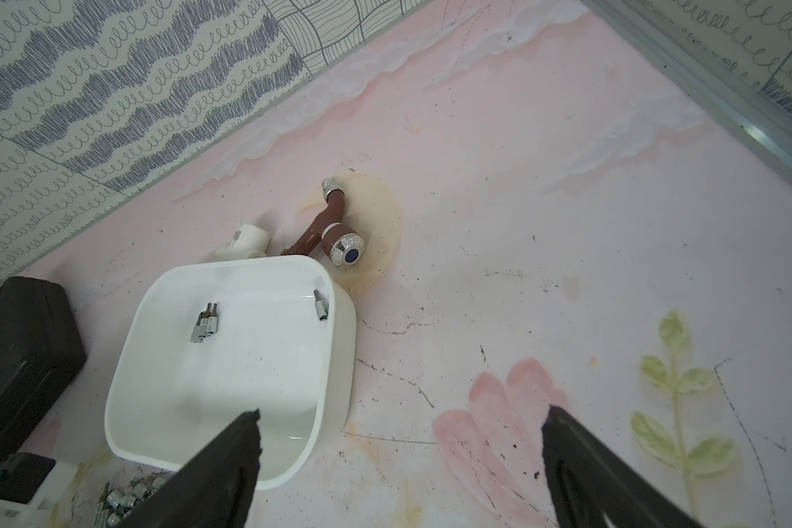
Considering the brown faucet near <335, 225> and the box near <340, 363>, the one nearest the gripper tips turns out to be the box.
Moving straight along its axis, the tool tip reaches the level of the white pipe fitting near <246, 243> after 24.7 centimeters.
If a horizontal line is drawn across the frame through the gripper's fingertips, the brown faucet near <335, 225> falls above it.
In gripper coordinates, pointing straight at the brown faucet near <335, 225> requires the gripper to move down.
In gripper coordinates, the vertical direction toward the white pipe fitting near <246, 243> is down.
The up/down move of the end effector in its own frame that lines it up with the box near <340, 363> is 9.8 centimeters down.
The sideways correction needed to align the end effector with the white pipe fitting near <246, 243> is 17.5 centimeters to the left.
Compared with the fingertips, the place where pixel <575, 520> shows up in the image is lower.
